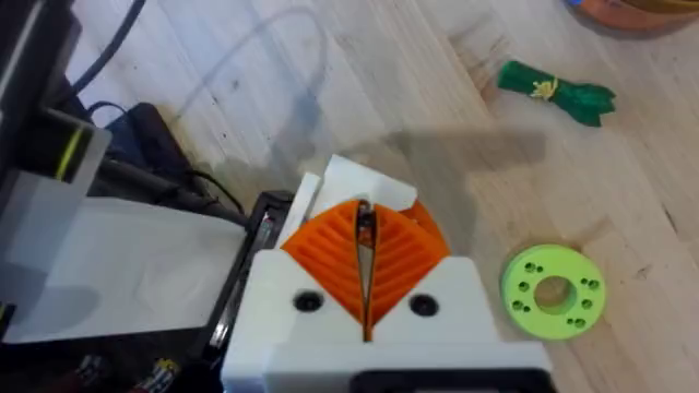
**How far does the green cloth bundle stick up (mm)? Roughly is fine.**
26

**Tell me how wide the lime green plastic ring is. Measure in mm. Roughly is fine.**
92

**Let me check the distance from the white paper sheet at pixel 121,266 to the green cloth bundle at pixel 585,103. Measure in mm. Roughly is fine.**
359

